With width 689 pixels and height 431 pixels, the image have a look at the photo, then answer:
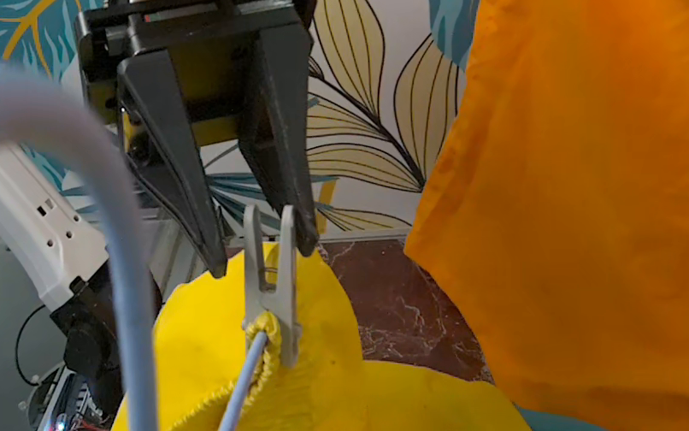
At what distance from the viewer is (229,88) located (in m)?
0.25

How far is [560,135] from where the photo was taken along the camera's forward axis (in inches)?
18.98

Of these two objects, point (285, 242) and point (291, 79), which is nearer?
point (285, 242)

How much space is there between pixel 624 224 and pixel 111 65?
0.38 m

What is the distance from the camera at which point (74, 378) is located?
1.841ft

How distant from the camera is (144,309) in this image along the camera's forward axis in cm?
6.7

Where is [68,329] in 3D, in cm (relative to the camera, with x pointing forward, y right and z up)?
(45.0, -22.8, -9.3)

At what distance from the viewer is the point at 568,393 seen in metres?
0.51

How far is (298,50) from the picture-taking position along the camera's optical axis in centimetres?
23.0

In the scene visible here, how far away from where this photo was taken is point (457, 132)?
54.5 centimetres

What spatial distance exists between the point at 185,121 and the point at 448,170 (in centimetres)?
38.7

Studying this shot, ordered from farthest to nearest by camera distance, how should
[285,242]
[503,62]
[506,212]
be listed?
[506,212] > [503,62] > [285,242]

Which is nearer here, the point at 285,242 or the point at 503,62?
the point at 285,242

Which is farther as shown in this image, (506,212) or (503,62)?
(506,212)

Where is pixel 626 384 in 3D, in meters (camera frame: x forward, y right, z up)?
(0.472, 0.172, -0.101)

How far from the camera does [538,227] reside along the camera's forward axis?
20.61 inches

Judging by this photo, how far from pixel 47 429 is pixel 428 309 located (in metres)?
0.39

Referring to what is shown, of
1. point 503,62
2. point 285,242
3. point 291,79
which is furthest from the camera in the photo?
point 503,62

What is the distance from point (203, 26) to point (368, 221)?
1.998 feet

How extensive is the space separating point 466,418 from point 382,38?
41.6 centimetres

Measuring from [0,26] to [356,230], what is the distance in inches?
21.23

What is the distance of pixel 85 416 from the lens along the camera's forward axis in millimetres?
514

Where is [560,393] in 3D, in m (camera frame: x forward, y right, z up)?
(0.513, 0.147, -0.120)
